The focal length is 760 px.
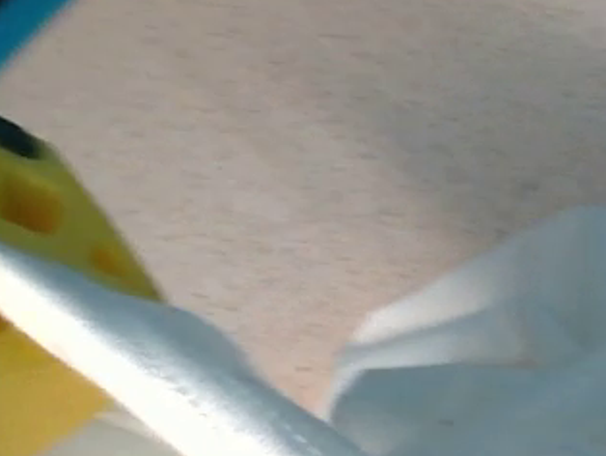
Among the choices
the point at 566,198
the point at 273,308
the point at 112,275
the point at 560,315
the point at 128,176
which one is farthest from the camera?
the point at 128,176

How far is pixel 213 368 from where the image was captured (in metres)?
0.088

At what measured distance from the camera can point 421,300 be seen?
0.357m

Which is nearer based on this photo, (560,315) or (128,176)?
(560,315)

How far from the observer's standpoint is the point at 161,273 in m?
0.449

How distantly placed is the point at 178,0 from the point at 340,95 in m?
0.172

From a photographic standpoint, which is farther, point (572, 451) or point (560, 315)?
point (560, 315)

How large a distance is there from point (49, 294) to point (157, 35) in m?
0.475

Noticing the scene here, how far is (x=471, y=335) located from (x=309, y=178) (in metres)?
0.150

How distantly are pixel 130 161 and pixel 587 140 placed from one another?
0.285 m

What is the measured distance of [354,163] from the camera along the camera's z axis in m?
0.422

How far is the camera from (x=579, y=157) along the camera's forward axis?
36.2cm

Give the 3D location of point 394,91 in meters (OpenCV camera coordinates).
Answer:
(0.053, -0.076, 0.433)

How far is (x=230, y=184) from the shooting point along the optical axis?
0.456m

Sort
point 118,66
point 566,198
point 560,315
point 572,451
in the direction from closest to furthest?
point 572,451 → point 560,315 → point 566,198 → point 118,66

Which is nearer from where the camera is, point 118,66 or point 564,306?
point 564,306

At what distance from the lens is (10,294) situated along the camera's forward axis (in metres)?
0.103

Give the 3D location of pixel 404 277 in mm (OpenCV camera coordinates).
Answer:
(51, 25, 376)

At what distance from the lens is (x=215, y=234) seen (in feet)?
1.456

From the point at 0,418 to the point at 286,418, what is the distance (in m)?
0.049

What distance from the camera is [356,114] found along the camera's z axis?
1.436 ft

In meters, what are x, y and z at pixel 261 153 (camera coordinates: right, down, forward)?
(-0.023, -0.043, 0.456)
